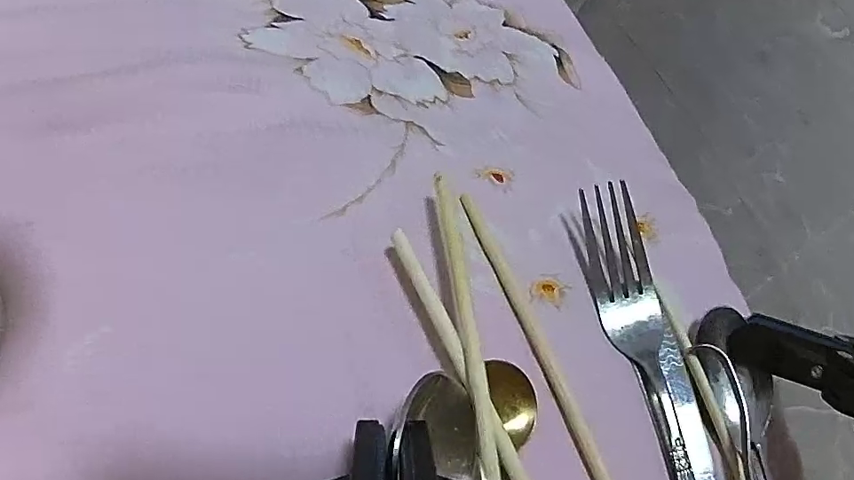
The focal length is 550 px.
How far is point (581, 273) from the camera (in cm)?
19.8
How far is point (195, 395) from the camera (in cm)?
13.3
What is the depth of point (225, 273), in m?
0.153
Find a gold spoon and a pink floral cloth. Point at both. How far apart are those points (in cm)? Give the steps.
Gold spoon: at (512, 403), depth ≈ 15.4 cm
Pink floral cloth: at (219, 78), depth ≈ 19.3 cm
Offset in the image plane ≈ 15.4 cm
Depth offset = 19.3 - 15.4 = 3.9 cm
Straight-line distance = √(offset in the image plane² + depth offset²) = √(15.4² + 3.9²) = 15.9 cm
